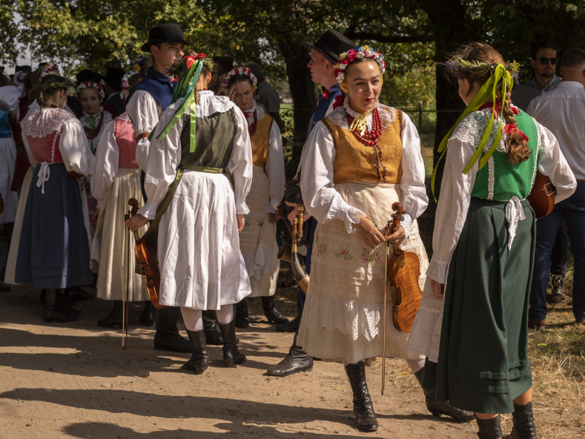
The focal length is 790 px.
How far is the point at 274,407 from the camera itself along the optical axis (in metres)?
4.60

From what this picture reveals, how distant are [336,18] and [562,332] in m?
6.54

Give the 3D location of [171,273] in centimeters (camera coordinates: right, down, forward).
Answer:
(-77, 34, 500)

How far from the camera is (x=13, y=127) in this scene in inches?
329

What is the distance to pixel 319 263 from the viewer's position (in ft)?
13.8

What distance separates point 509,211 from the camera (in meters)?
3.51

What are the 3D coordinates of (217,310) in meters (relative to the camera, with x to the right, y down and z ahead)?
(-0.49, 0.60, 5.15)

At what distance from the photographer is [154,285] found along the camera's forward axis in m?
5.12

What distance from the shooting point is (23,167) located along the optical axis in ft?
25.3

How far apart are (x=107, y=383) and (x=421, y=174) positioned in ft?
7.87

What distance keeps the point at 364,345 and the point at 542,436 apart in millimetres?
1067

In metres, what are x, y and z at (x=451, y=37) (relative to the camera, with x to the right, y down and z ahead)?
(1.81, -2.08, 8.99)

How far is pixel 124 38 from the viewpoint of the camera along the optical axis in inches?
648

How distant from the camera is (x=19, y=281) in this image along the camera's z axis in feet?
21.5

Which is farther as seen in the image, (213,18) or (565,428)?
(213,18)

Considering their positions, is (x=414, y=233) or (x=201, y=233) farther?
(x=201, y=233)

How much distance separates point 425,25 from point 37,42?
11.2 metres

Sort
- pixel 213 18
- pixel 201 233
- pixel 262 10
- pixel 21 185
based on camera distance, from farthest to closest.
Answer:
pixel 213 18
pixel 262 10
pixel 21 185
pixel 201 233

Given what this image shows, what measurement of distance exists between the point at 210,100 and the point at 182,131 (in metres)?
0.28

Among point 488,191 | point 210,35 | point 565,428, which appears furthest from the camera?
point 210,35

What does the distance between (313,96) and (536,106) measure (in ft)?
23.3

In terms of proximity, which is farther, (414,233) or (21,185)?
(21,185)

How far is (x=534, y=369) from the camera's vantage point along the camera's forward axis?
5.20 m
